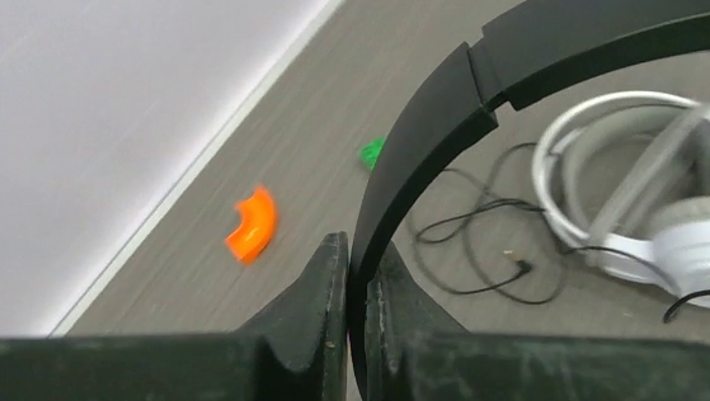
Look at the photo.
the point at 60,124 depth (from camera):
53.2 centimeters
the point at 290,138 depth (from camera):
65.2 centimeters
depth reading for the point at 624,223:
45.4 centimeters
the point at 272,41 depth estimate:
72.0 centimeters
farther from viewpoint the point at 460,246 vs the point at 318,0:
the point at 318,0
the point at 272,41 / the point at 624,223 distance:
48.5 centimeters
the point at 144,57 distance to camera:
57.9 centimeters
